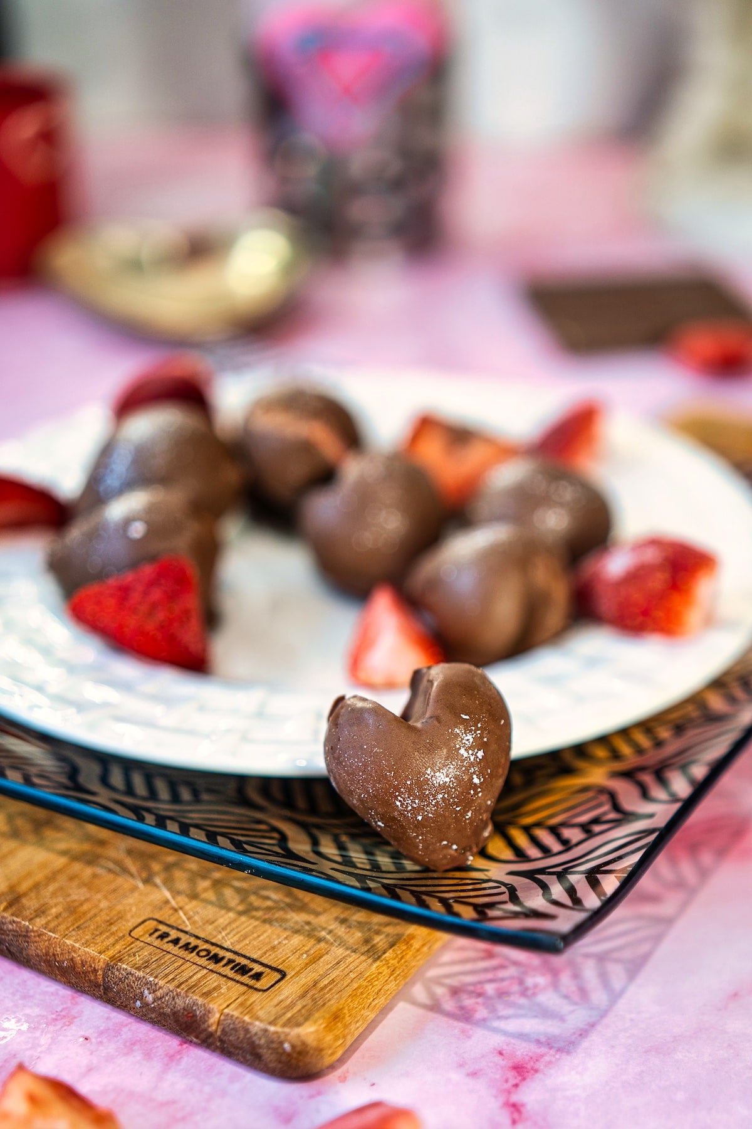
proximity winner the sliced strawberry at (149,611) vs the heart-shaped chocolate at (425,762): heart-shaped chocolate
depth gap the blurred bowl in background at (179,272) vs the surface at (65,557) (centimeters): 32
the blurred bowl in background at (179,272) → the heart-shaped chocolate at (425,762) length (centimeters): 45
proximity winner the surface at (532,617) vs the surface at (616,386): surface at (532,617)
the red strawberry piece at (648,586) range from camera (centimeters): 46
